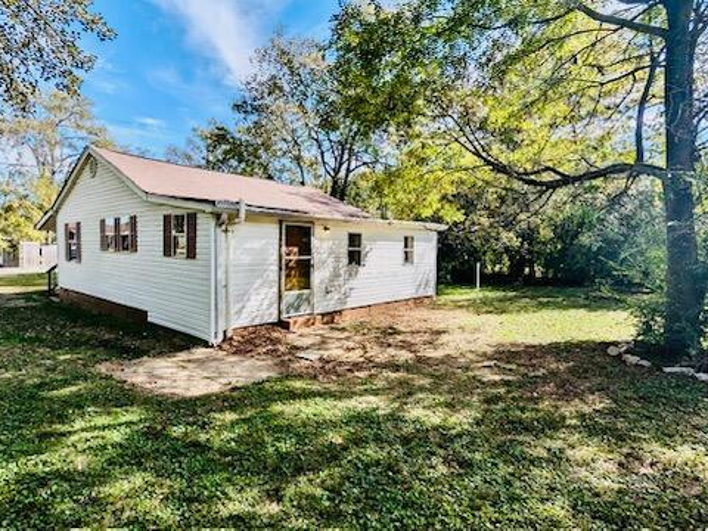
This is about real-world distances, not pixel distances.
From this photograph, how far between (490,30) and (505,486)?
7.53 m

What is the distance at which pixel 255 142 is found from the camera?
21.6 meters

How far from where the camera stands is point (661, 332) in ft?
25.3

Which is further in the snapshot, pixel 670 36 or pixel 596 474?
pixel 670 36

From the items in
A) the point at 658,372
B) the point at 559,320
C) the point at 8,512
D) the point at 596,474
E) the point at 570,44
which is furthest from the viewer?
the point at 559,320

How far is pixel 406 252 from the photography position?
1353 cm

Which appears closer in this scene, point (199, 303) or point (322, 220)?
point (199, 303)

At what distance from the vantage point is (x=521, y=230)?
19.2m

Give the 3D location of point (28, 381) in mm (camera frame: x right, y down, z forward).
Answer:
(-4395, 1564, 5400)

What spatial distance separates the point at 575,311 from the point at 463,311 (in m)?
3.19

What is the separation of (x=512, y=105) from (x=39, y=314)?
12.1 metres

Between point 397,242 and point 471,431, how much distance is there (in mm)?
8769

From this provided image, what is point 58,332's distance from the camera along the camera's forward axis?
27.5 ft

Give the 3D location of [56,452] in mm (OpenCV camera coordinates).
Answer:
(-2665, 1671, 3602)

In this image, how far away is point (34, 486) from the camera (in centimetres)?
308

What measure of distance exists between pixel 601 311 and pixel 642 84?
6.05 m

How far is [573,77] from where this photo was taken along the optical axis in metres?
9.04

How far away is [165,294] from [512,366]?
22.6 feet

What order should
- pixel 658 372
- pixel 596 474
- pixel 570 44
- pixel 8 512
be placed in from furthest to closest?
pixel 570 44
pixel 658 372
pixel 596 474
pixel 8 512

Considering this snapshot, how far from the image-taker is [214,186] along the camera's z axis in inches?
417

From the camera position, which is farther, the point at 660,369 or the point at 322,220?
the point at 322,220

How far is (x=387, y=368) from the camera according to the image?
690 centimetres

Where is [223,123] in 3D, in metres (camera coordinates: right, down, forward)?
(-7.10, -7.69, 22.50)
